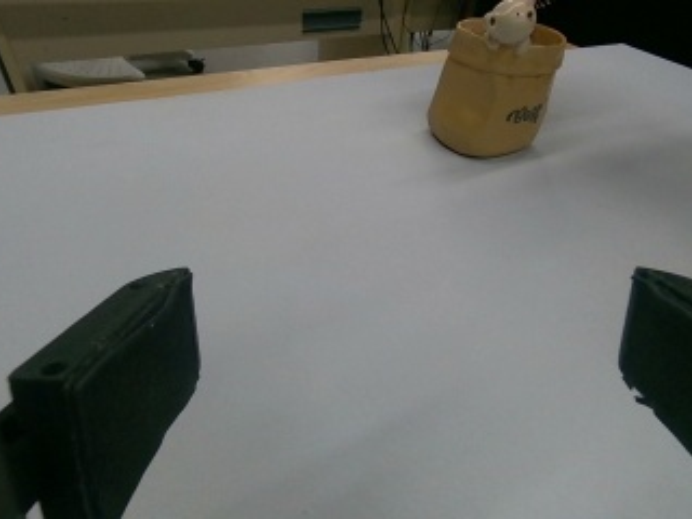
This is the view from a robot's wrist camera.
[request] Find the distance between point (156, 171) and the camera. Roughly is fine.
[reply] 29 cm
[request] Check whether the distance from the camera to the pouch at (494, 91) is below 21 cm. Yes or no?
[reply] no
[request] Work out whether point (314, 373) or point (444, 299) is the more distant one.
[reply] point (444, 299)
[request] Can you tell me which is farther away, point (643, 126) or point (275, 40)?
[reply] point (275, 40)
[request] Depth to point (96, 78), please. Roughly is fine.
[reply] 163 cm
[request] depth from camera for point (407, 321)
Roughly is fine.
[reply] 21 cm
[request] Between the pouch at (494, 91) and point (314, 373), what's the distance? Roughly is fine.
[reply] 22 cm
